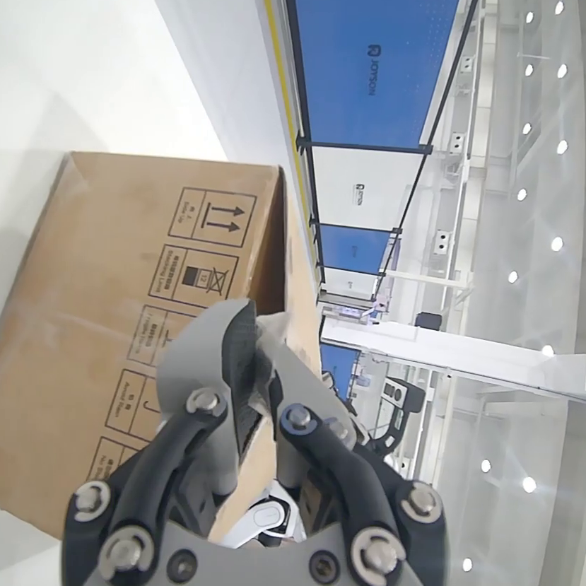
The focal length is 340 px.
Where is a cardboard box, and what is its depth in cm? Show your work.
Location: (136, 244)
Endpoints: (54, 536), (202, 161)
Span in the image = sqrt((202 - 54)**2 + (536 - 161)**2) = 403 px
Real span ~ 22.8 cm
Distance = focal length * real span / span in the image = 340 * 22.8 / 403 = 19.2 cm
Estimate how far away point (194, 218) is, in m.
0.20
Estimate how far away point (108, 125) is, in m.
0.27
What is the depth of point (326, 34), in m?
2.02
